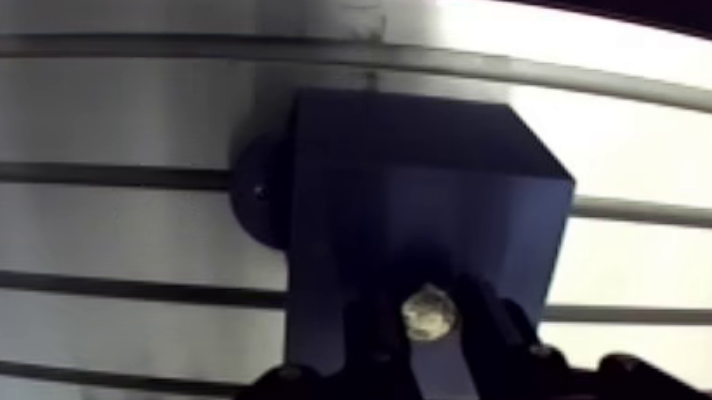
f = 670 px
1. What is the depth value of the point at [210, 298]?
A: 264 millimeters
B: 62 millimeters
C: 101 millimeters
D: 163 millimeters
A: 264 millimeters
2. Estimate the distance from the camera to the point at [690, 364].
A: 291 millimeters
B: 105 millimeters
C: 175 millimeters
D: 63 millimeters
A: 291 millimeters
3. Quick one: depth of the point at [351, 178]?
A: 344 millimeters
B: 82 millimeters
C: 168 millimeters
C: 168 millimeters
